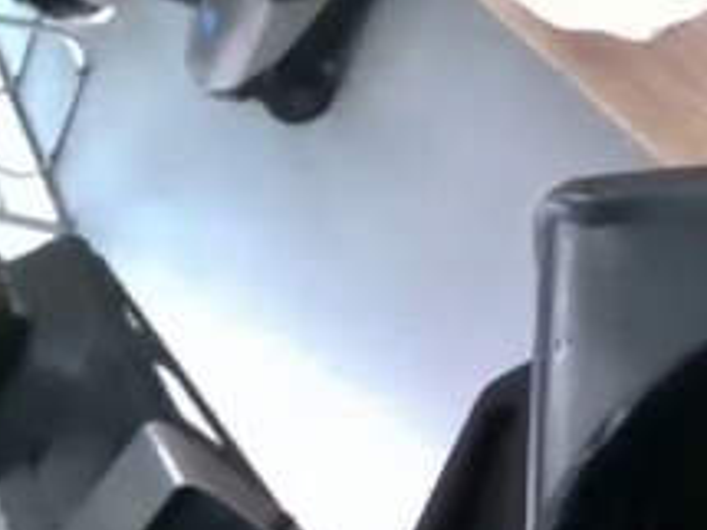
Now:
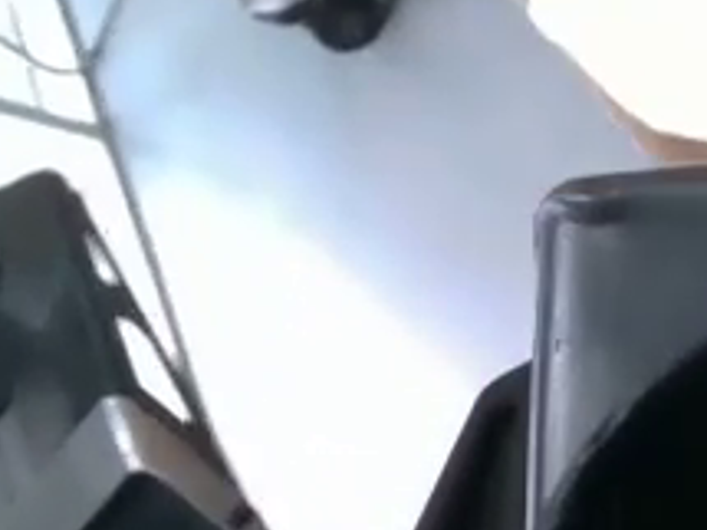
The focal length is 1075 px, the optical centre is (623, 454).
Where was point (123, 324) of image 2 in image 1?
[155, 364]
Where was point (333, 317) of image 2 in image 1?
[311, 389]
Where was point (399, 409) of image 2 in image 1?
[383, 472]
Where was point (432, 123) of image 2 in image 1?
[396, 195]
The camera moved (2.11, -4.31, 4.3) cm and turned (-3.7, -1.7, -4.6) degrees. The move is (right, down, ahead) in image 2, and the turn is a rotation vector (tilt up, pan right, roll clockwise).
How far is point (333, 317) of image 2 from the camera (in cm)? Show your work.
Match in image 1: (311, 389)
Lens distortion: small
With the camera's turn undone = (311, 389) rotated by (3.7, 1.7, 4.6) degrees = (352, 296)
Parallax in y = 296 - 317 = -21 px
Pixels from centre = 296 - 454 = -158 px
Depth = (focal length · move down - pixels from centre · move ahead) / parallax = (1075 · (-4.31) - (-158) · 4.3) / (-21) = (-4633.25 - (-679.4)) / (-21) = -3953.85 / (-21) = 188.3 cm
